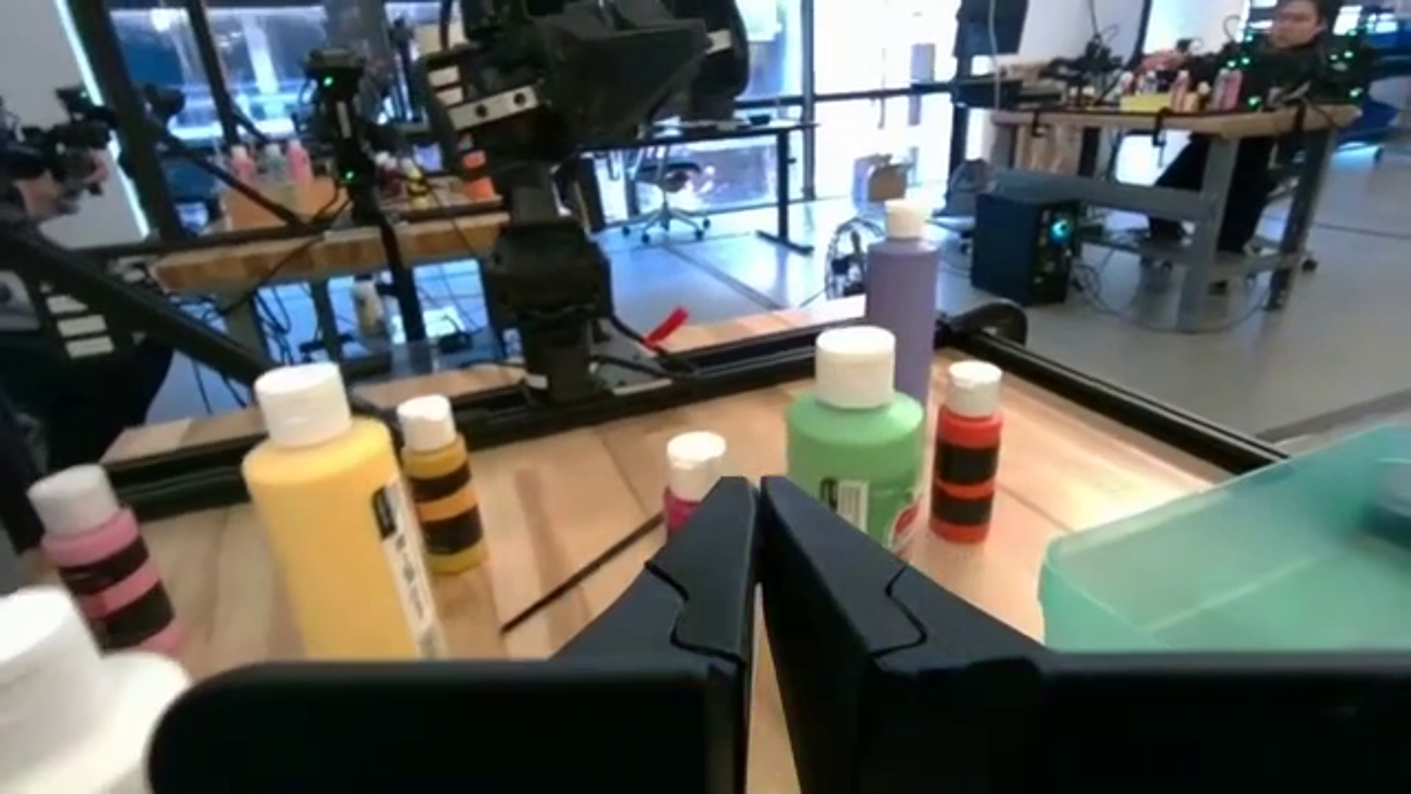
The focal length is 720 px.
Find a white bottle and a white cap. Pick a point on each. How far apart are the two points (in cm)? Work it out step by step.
White bottle: at (84, 702), depth: about 13.9 cm
White cap: at (854, 362), depth: about 24.5 cm
Difference in the image plane: about 18.7 cm
Depth difference = 24.5 - 13.9 = 10.6 cm
Straight-line distance = sqrt(difference in the image plane^2 + depth difference^2) = sqrt(18.7^2 + 10.6^2) = 21.5 cm
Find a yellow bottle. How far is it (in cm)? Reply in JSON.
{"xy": [320, 473], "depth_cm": 24.4}
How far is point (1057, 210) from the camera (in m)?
3.16
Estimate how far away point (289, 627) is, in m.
0.37
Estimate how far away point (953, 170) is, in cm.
423.5
